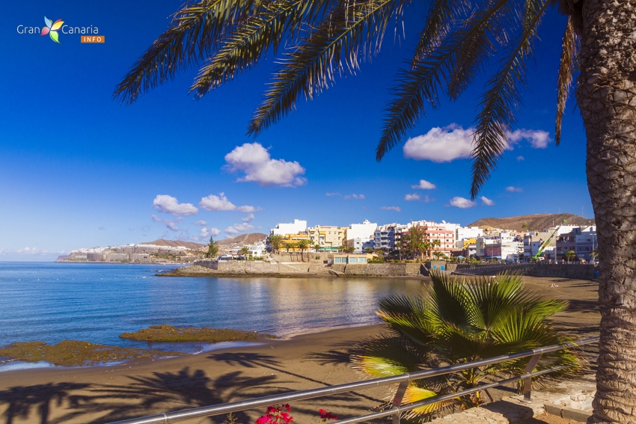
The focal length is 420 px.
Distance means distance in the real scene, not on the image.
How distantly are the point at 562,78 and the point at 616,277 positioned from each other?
4.11 m

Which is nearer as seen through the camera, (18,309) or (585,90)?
(585,90)

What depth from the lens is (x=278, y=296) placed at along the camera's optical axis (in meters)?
47.3

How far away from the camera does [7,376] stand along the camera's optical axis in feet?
45.9

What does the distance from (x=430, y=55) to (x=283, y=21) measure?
246 centimetres

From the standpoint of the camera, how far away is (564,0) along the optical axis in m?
3.34

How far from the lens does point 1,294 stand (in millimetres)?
48750

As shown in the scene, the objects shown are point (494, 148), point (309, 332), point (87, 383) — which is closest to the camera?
point (494, 148)

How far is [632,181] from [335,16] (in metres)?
2.89

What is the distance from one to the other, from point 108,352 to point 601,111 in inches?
766

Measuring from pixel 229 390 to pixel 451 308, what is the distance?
325 inches

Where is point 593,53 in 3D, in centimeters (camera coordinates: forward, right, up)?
(301, 197, 113)

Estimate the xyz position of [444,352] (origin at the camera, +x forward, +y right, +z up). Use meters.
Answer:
(4.41, 1.32, -1.47)

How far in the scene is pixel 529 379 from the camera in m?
3.96

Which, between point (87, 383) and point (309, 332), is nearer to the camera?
point (87, 383)

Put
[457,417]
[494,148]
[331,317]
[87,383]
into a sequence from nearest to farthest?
[457,417]
[494,148]
[87,383]
[331,317]

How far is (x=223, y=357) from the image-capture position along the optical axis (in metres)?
15.7

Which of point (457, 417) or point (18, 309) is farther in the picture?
point (18, 309)

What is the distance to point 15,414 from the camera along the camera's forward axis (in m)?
9.91

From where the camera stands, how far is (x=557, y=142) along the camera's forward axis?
21.2 ft

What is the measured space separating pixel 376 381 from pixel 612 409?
176cm

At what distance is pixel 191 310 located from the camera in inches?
1356

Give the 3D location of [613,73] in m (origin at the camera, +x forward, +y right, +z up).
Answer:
(2.88, 2.01, 0.94)
